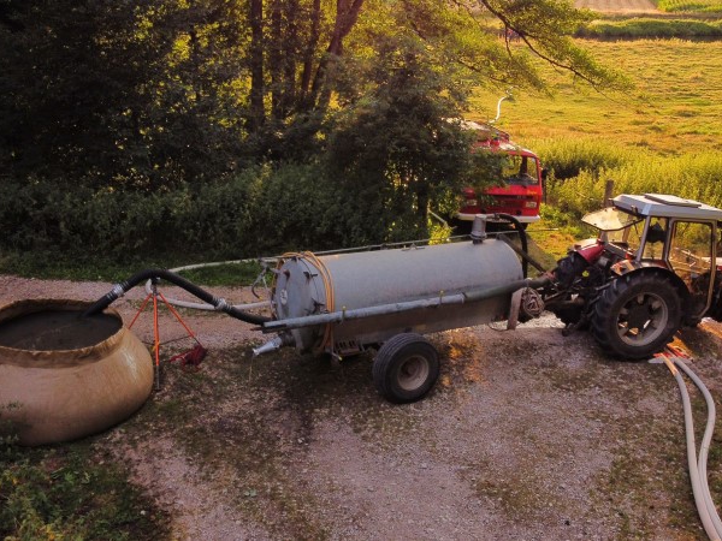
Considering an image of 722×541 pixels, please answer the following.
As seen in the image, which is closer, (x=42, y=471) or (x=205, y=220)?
(x=42, y=471)

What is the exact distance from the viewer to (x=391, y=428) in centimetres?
802

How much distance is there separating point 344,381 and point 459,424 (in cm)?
167

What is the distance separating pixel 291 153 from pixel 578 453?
11.2 metres

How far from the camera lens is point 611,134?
3007 centimetres

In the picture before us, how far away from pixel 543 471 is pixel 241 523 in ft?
11.0

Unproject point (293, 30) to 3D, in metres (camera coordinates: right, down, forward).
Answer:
(-1.91, -6.71, 18.65)

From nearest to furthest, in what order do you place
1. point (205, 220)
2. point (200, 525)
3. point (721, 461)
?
point (200, 525), point (721, 461), point (205, 220)

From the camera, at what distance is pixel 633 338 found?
401 inches

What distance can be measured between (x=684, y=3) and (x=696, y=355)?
61003 mm

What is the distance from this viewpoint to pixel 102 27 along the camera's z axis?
1324 cm

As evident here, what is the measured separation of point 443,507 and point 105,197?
938cm

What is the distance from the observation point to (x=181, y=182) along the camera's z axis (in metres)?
14.1

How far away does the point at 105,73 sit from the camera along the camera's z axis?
13.4m

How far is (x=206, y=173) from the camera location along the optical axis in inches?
576

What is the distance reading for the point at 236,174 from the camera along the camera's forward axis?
14792 millimetres

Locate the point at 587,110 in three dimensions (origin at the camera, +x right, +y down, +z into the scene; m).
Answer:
(11.89, -8.43, 35.50)

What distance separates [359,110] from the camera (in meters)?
13.1

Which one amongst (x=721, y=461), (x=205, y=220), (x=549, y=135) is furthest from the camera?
(x=549, y=135)

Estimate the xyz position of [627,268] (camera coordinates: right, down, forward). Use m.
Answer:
(3.84, -0.03, 9.78)

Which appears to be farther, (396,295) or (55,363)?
(396,295)

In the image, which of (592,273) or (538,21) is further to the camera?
(538,21)

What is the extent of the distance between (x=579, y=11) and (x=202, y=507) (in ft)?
54.9
